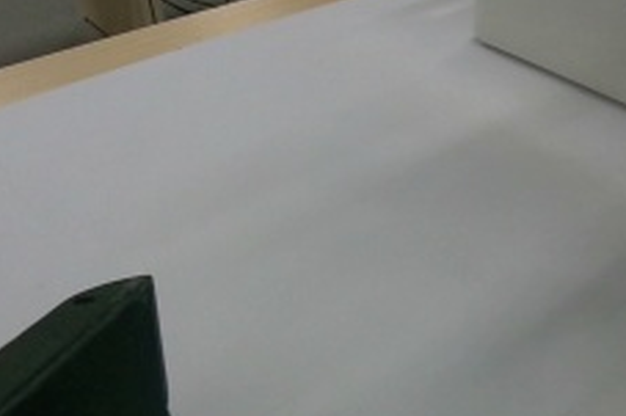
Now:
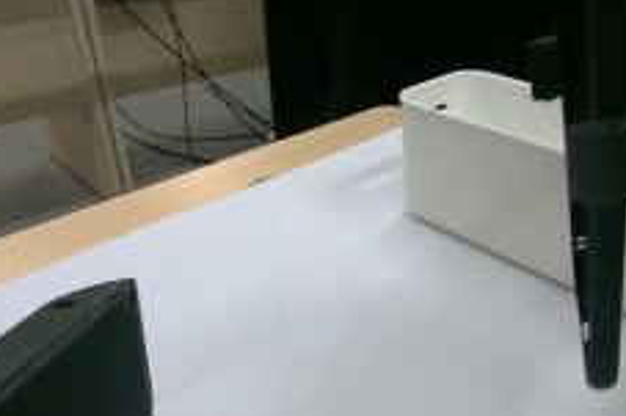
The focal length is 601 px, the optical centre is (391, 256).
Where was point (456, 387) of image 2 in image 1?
[529, 203]
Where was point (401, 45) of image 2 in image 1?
out of view
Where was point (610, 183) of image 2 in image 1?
moved
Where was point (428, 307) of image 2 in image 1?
[498, 130]
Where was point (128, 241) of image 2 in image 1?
[180, 56]
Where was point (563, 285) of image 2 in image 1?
out of view
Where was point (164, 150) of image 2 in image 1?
hidden
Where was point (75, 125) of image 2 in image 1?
out of view
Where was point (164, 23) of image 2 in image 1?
out of view
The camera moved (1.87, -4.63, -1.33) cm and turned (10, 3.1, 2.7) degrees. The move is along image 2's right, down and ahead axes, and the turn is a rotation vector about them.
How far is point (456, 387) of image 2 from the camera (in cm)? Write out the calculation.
In image 1: (529, 203)
Lens distortion: small
Corrected for the turn = (529, 203) rotated by (-10, -3.1, -2.7) degrees = (495, 303)
Parallax in y = 303 - 387 = -84 px
Pixels from centre = 303 - 256 = 47 px
Depth = (focal length * move down - pixels from centre * move ahead) / parallax = (601 * (-4.63) - 47 * (-1.33)) / (-84) = (-2782.63 - (-62.51)) / (-84) = -2720.12 / (-84) = 32.4 cm
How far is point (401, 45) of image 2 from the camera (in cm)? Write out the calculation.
In image 1: out of view, so can't triangulate
Depth by eye ~ 146.3 cm
